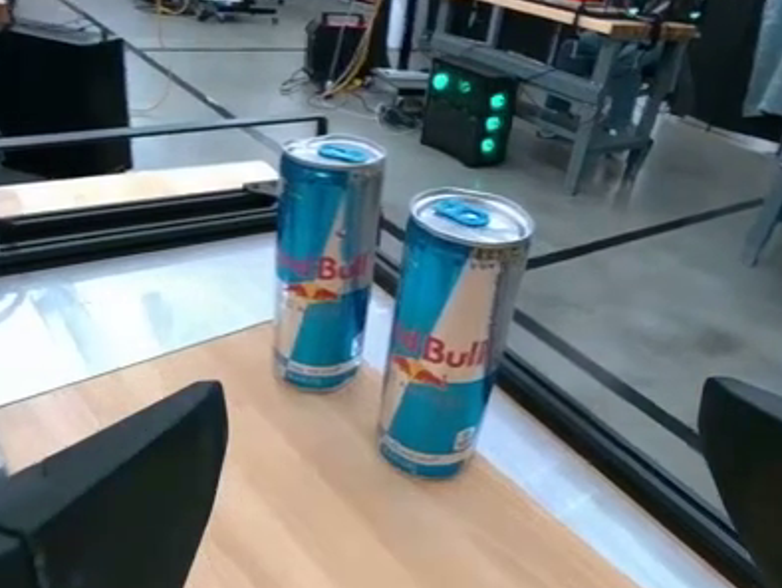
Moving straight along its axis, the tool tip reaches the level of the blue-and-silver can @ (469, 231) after 16.3 cm.
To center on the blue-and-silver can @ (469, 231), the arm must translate right.
